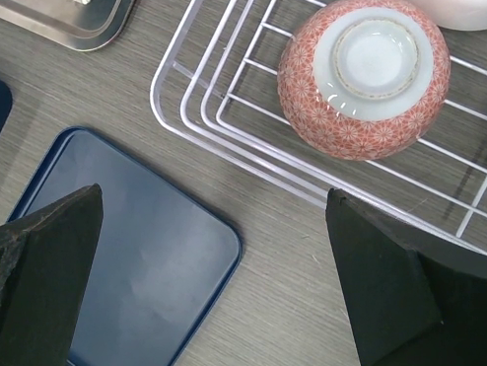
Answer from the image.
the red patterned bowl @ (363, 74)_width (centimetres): 10.6
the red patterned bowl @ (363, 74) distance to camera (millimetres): 225
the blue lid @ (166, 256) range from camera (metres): 0.318
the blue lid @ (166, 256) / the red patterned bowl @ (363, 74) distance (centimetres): 20.6
